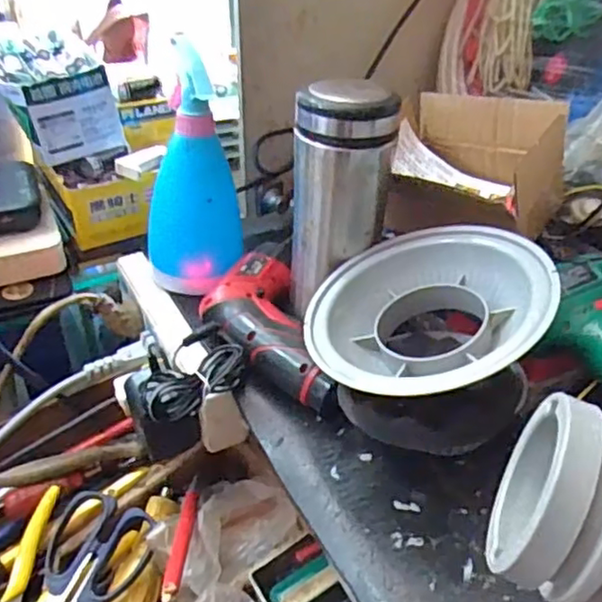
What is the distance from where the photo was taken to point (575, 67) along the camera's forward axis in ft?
2.022

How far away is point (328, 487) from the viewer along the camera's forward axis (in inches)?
16.05

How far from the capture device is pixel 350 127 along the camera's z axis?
1.371 feet

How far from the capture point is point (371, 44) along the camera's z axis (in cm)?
64.9

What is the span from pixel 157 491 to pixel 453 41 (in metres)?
0.551

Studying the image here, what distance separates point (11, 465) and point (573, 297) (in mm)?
451

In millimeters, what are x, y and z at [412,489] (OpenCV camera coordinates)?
(70, 119, 402)

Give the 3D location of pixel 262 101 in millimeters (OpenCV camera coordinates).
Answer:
(-36, -186, 587)

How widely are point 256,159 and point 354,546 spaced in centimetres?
37.6

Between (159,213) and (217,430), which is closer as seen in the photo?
(217,430)

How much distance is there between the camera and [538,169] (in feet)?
1.536

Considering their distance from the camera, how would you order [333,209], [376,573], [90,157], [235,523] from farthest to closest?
[90,157] > [235,523] > [333,209] > [376,573]

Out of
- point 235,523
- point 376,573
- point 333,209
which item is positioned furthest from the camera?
point 235,523

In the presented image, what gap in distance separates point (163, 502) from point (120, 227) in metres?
0.268

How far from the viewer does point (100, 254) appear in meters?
0.645

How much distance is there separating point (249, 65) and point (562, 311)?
1.119 feet

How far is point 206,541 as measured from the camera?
47.7 centimetres

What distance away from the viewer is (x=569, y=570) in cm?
19.8

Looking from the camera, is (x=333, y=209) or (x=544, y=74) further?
(x=544, y=74)

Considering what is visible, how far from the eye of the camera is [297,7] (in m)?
0.580

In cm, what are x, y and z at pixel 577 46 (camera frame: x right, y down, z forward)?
(26.4, -24.3, 60.6)

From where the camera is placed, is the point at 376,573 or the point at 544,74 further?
the point at 544,74

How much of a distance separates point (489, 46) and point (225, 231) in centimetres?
33.7
